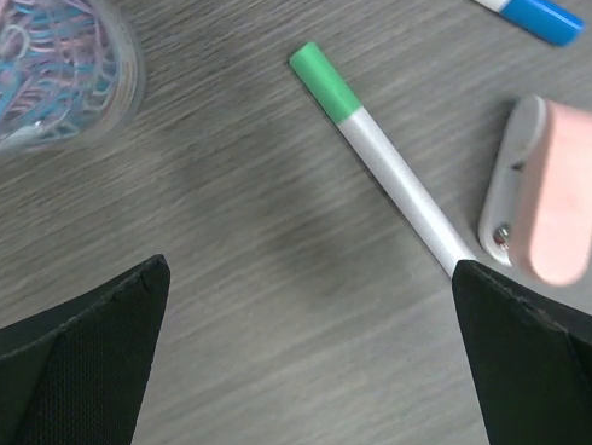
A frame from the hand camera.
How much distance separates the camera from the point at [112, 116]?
0.17 m
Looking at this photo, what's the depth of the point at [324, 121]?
0.19 m
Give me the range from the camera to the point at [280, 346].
0.21 m
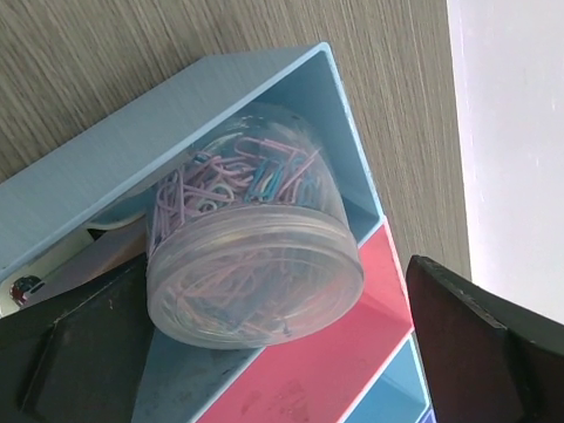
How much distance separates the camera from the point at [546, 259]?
0.39 m
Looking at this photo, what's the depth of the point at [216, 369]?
0.15 m
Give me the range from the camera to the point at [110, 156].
0.13 m
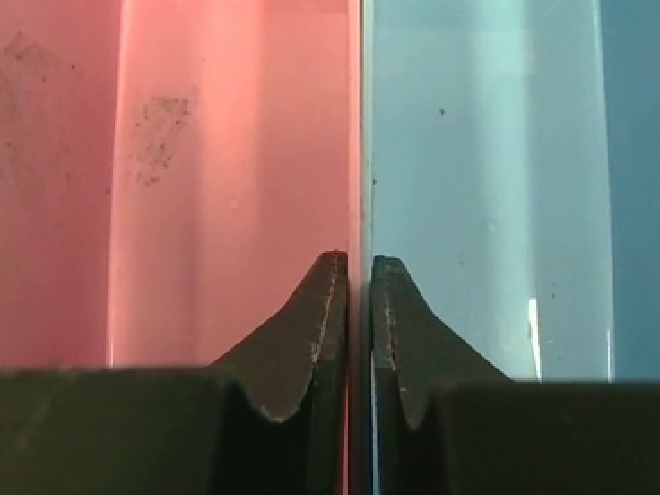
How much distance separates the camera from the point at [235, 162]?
0.20 m
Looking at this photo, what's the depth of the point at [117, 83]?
0.20 m
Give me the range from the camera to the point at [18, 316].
0.15 m
